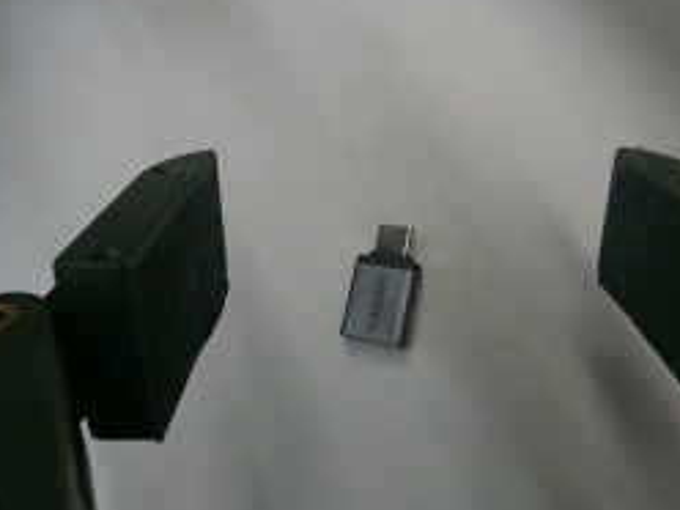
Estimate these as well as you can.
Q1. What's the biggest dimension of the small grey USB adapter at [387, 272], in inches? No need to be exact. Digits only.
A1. 1

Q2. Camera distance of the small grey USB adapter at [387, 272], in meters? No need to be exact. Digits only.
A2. 0.13

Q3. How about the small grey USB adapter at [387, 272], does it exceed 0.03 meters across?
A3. No

